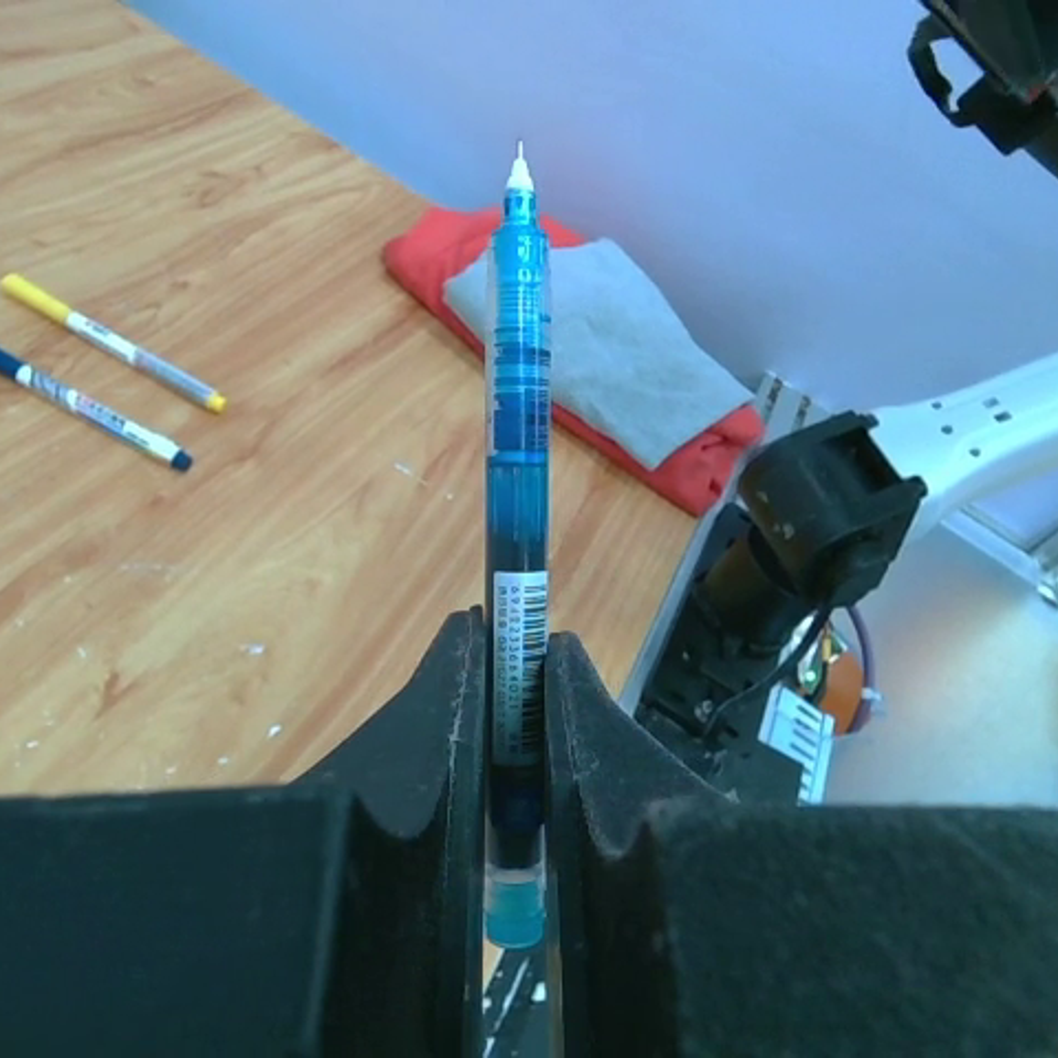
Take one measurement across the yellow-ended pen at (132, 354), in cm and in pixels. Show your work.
True span ≈ 14.2 cm
Edges: (5, 280), (222, 406)
Span in the image = √((222 - 5)² + (406 - 280)²) = 251 px
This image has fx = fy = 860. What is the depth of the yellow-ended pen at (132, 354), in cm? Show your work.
Distance = focal length × true span / span in the image = 860 × 14.2 / 251 = 48.7 cm
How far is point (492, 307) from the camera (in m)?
0.125
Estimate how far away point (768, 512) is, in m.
0.454
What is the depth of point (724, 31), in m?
0.628
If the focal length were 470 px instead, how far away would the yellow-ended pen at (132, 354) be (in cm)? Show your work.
Distance = focal length × true span / span in the image = 470 × 14.2 / 251 = 26.6 cm
